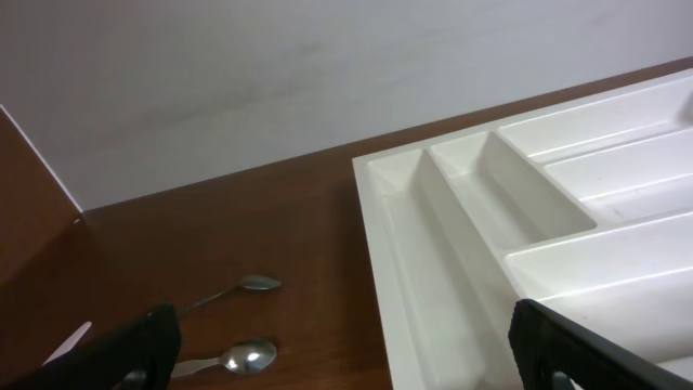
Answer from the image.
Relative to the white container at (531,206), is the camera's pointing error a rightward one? no
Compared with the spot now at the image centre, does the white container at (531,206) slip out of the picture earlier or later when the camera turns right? later
